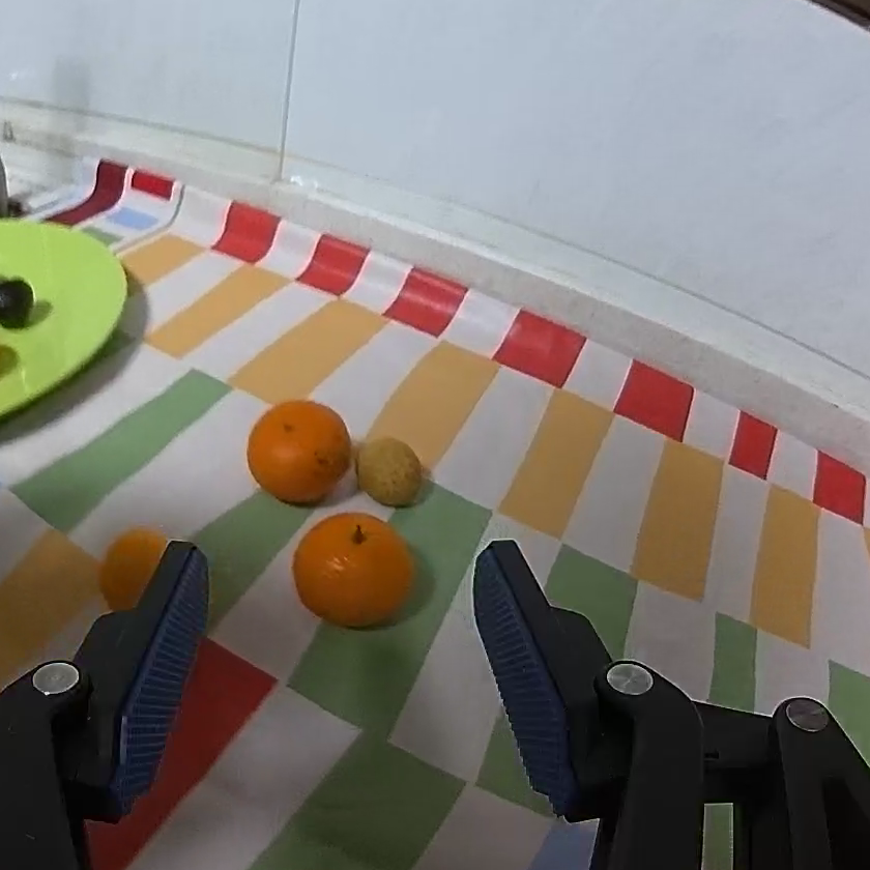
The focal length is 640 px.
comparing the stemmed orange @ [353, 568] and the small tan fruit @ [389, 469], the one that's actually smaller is the small tan fruit.
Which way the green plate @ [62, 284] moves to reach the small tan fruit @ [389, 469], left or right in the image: right.
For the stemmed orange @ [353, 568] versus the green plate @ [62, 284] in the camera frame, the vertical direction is down.
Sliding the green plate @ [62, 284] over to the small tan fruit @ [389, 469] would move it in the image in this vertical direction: down.
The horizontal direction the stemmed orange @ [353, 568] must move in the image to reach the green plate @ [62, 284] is left.
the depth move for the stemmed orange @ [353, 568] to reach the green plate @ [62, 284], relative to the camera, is farther
